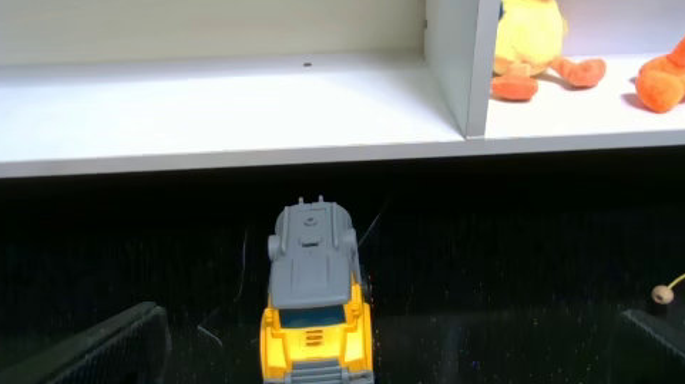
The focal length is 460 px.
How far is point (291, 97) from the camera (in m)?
0.364
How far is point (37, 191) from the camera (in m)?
0.440
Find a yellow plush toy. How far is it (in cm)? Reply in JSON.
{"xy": [533, 24], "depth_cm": 34.7}
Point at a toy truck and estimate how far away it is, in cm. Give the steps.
Position in the image: (315, 326)
Edges: (268, 302), (366, 297)
Size in pixels = √((366 - 268)² + (302 - 297)²) = 98 px
Actual size ≈ 5.0 cm
Distance = focal length · actual size / size in pixels = 460 · 5.0 / 98 = 23.5 cm
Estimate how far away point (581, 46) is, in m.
0.446
